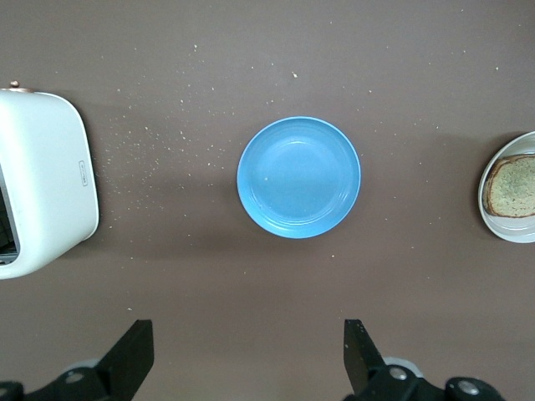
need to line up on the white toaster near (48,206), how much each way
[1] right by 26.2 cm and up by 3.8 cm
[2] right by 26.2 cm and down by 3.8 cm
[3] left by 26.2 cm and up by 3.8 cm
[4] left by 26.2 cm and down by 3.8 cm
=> [3] left by 26.2 cm and up by 3.8 cm
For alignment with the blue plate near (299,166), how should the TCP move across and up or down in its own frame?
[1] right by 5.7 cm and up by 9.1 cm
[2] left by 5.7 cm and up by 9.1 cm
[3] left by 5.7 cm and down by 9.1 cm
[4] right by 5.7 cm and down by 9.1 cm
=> [1] right by 5.7 cm and up by 9.1 cm
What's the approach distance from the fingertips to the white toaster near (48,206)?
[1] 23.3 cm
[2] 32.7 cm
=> [1] 23.3 cm
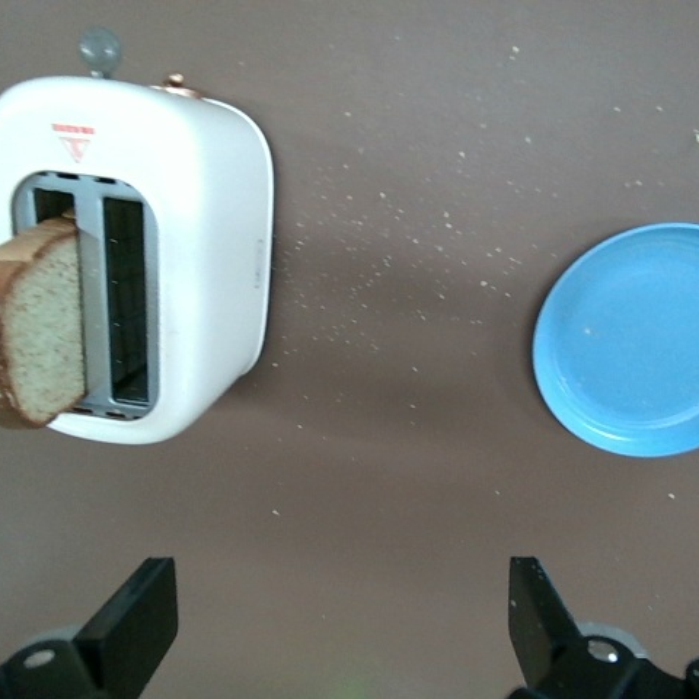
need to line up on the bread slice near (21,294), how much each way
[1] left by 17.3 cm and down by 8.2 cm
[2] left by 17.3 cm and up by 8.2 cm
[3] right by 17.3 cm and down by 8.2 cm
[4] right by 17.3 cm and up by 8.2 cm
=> [2] left by 17.3 cm and up by 8.2 cm
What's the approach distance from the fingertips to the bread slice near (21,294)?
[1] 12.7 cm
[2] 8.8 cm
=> [1] 12.7 cm
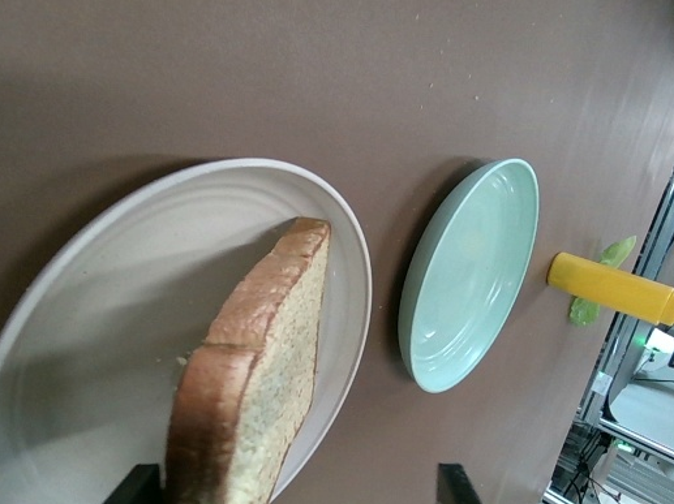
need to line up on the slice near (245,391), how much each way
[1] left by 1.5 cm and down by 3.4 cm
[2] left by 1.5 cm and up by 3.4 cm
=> [2] left by 1.5 cm and up by 3.4 cm
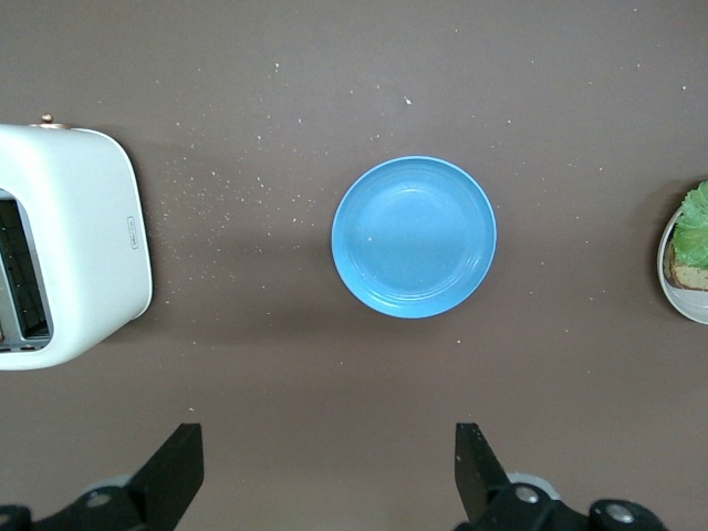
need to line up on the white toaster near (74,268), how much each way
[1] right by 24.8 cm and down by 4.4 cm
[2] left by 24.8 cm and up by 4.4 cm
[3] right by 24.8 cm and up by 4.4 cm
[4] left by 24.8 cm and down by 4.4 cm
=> [2] left by 24.8 cm and up by 4.4 cm
